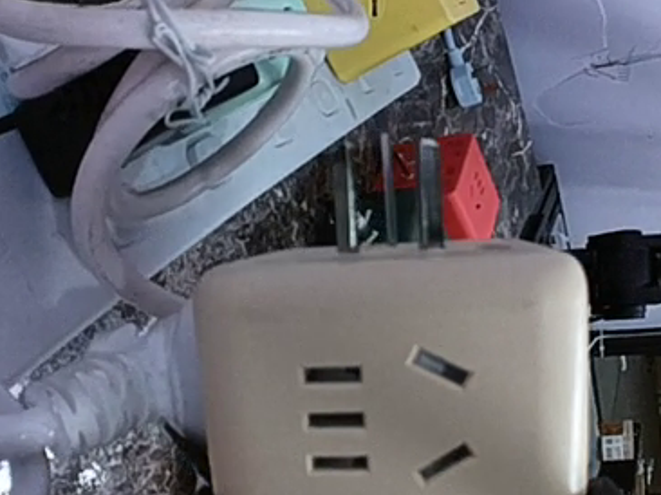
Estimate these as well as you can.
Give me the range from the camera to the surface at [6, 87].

17.6 centimeters from the camera.

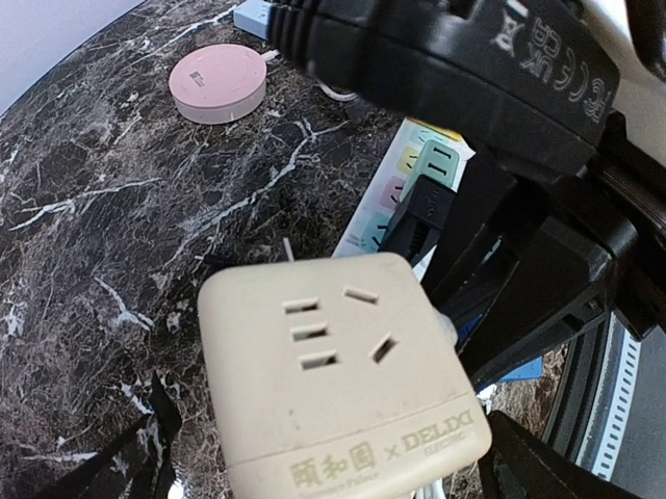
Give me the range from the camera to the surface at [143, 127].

31.8 centimeters from the camera.

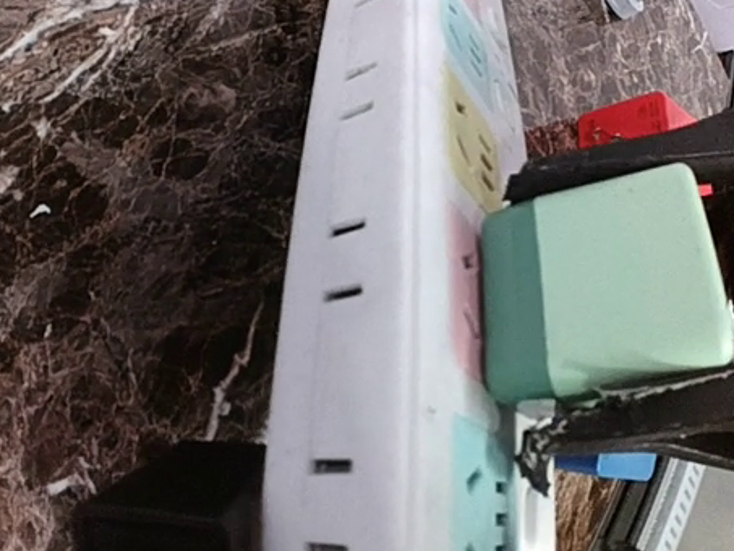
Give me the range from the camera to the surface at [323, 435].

7.7 centimeters from the camera.

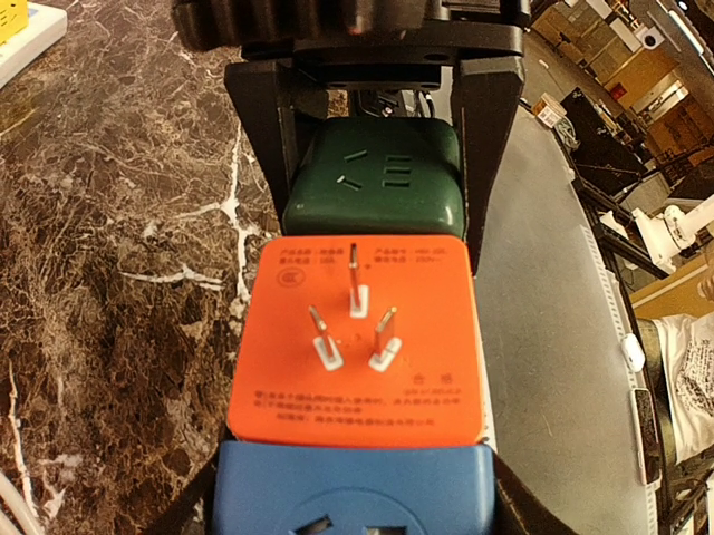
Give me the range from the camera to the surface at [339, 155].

12.4 centimeters from the camera.

